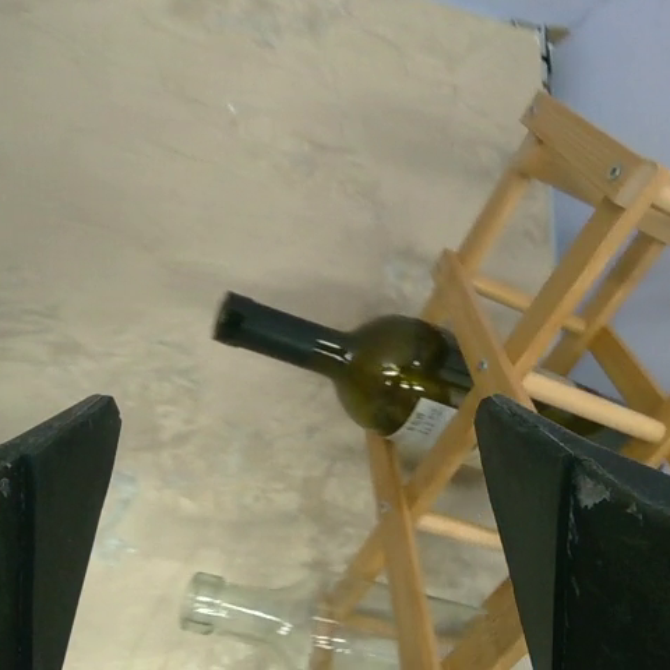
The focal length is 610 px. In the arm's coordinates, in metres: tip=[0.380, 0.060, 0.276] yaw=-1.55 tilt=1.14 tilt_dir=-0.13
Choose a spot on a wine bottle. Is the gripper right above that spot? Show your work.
Wine bottle: pixel (392, 362)
Going straight down, the gripper lands at: (175, 454)
Gap right in the picture ~ 0.106 m
Gap up in the picture ~ 0.047 m
Picture right, in the arm's axes = (cos(yaw), sin(yaw)) = (cos(-1.55), sin(-1.55)) = (0.021, -1.000)
Picture up, in the arm's axes = (-sin(yaw), cos(yaw)) = (1.000, 0.021)
Move = gap right * picture right + gap up * picture up = 0.106 * (0.021, -1.000) + 0.047 * (1.000, 0.021) = (0.049, -0.105) m
New position = tip + move = (0.380, 0.060) + (0.049, -0.105) = (0.429, -0.045) m
Length of the move = sqrt(0.049**2 + (-0.105)**2) = 0.116 m
Lined up (within 0.02 m)? 0.116 >= 0.02, so no
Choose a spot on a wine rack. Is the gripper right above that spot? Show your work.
Wine rack: pixel (659, 205)
Going straight down, the gripper lands at: (175, 454)
Gap right in the picture ~ 0.170 m
Gap up in the picture ~ 0.093 m
Picture right, in the arm's axes = (cos(yaw), sin(yaw)) = (cos(-1.55), sin(-1.55)) = (0.021, -1.000)
Picture up, in the arm's axes = (-sin(yaw), cos(yaw)) = (1.000, 0.021)
Move = gap right * picture right + gap up * picture up = 0.170 * (0.021, -1.000) + 0.093 * (1.000, 0.021) = (0.097, -0.168) m
New position = tip + move = (0.380, 0.060) + (0.097, -0.168) = (0.477, -0.108) m
Length of the move = sqrt(0.097**2 + (-0.168)**2) = 0.194 m
Lined up (within 0.02 m)? 0.194 >= 0.02, so no
